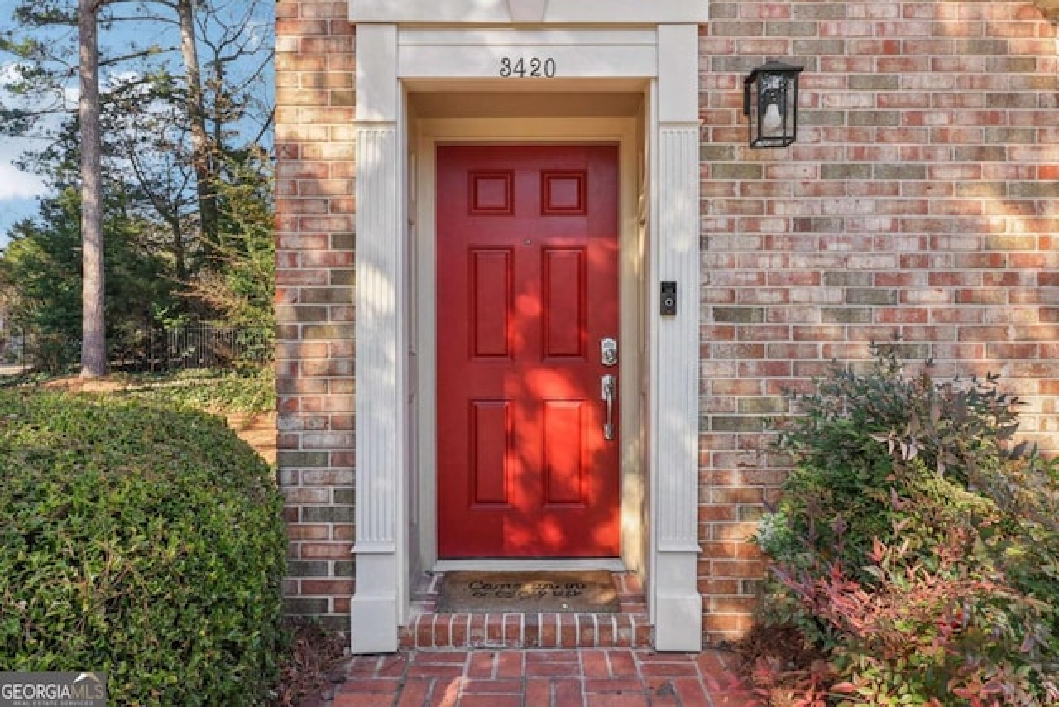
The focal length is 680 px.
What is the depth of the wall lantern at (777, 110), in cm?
260.9
